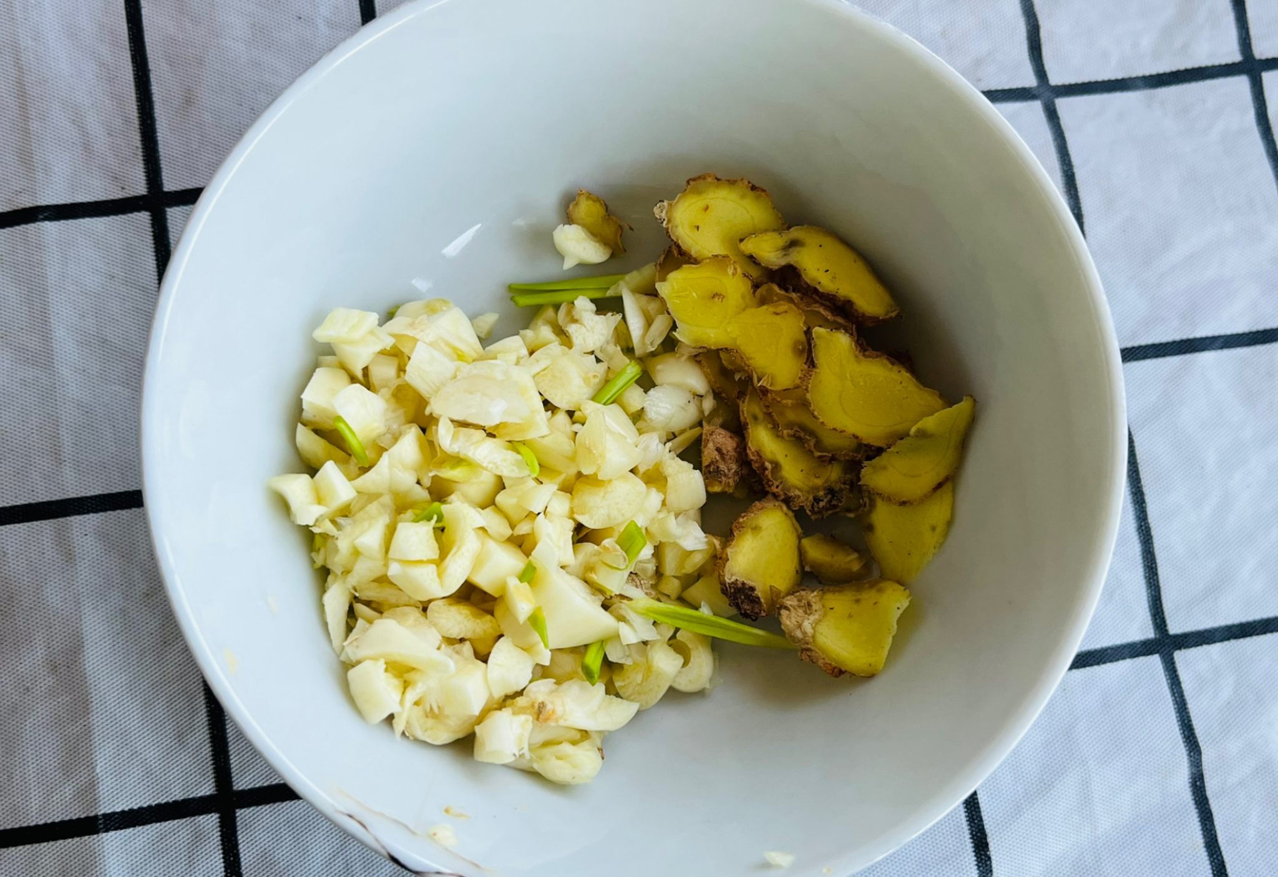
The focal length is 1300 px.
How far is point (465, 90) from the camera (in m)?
0.193
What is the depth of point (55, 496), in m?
0.216
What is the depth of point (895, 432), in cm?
19.4
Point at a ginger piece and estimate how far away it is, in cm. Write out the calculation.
Location: (824, 269)
Opposite edges: (756, 234), (898, 309)
Size in pixels = √((898 - 756)² + (309 - 234)²) = 161 px
Actual size ≈ 2.5 cm
Depth = focal length · actual size / size in pixels = 1300 · 2.5 / 161 = 20.2 cm
